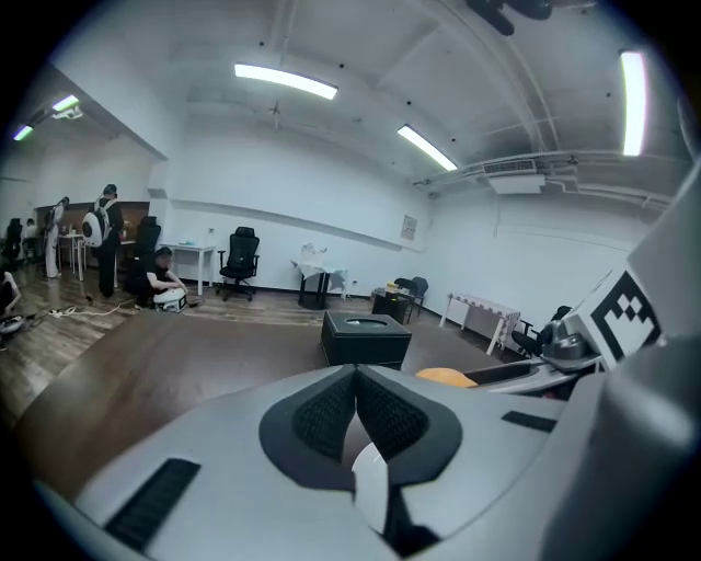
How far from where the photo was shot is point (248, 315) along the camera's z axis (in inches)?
84.32

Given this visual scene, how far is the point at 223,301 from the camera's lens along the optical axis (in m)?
2.302

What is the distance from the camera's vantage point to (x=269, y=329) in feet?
1.721

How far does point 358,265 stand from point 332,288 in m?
0.889

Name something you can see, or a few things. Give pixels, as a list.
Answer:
- food [448, 376]

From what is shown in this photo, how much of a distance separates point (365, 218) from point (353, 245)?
70.4 centimetres

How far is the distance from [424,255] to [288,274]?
3679 mm

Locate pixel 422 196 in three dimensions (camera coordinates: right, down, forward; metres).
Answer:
(1.948, -2.388, 4.188)

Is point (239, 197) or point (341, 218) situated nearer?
point (239, 197)

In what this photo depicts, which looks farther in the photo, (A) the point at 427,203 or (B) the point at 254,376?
(A) the point at 427,203

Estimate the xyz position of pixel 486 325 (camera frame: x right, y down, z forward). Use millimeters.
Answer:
(2881, 971, 2943)

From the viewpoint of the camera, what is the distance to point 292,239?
3.254 meters

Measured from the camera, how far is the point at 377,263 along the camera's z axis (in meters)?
4.209

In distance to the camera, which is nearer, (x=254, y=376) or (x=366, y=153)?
(x=254, y=376)

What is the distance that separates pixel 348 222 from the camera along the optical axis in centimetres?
360.0

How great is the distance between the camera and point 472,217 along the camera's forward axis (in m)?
3.364

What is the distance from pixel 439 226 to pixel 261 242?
14.578ft

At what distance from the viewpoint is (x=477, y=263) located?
325.8 centimetres
